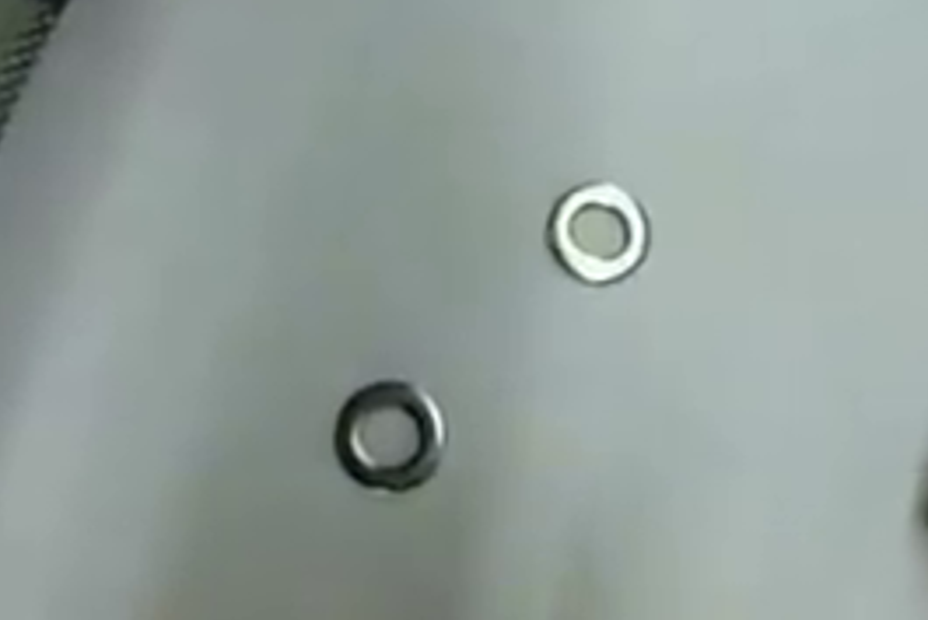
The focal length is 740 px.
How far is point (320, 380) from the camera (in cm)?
13.4
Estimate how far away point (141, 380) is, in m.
0.134
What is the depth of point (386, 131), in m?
0.142
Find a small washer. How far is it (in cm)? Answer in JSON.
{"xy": [593, 201], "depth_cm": 13.9}
